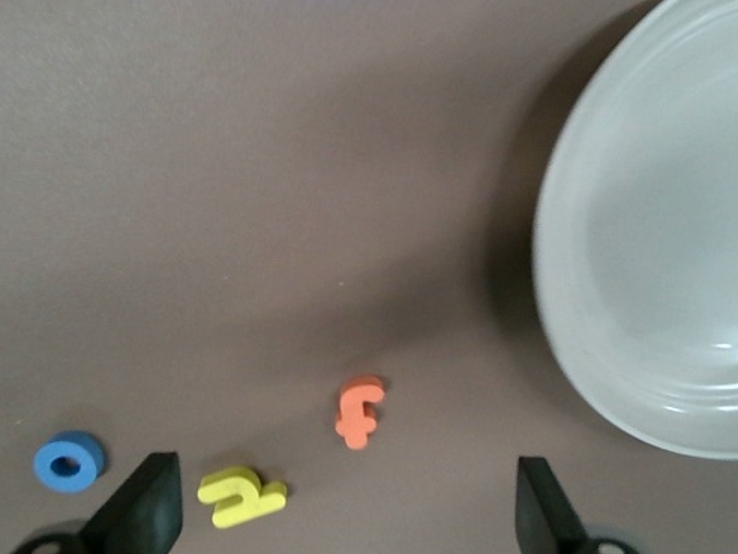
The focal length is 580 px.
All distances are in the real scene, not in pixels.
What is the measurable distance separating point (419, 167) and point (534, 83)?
5.1cm

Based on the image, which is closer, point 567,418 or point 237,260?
point 237,260

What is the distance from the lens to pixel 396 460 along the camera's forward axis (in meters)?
0.258

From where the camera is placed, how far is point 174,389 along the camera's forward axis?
241 mm

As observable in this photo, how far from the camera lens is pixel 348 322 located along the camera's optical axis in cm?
23.4

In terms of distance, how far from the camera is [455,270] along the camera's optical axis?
0.229m

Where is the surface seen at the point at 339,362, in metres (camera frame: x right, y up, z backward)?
(-0.012, -0.035, -0.240)

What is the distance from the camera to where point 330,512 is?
0.267 metres

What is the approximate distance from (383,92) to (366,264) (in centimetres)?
6.5

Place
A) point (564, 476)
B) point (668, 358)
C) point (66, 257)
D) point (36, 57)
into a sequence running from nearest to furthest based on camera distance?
point (36, 57) → point (66, 257) → point (668, 358) → point (564, 476)

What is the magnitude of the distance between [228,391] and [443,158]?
12.8 centimetres

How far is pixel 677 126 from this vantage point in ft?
0.687

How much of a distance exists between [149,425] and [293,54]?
0.526ft

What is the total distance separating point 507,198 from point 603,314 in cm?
6.3

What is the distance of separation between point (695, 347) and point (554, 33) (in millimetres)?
143

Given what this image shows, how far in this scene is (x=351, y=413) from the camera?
0.789ft

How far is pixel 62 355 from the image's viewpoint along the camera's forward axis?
0.768 ft

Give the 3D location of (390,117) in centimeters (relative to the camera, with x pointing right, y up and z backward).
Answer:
(0.8, 5.7, -20.8)

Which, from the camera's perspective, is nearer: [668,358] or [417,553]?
[668,358]

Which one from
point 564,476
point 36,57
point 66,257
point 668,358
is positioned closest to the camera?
point 36,57

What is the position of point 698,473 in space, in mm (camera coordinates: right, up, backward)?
(156, -93, -269)

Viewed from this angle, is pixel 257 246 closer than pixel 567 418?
Yes

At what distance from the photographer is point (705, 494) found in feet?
0.897
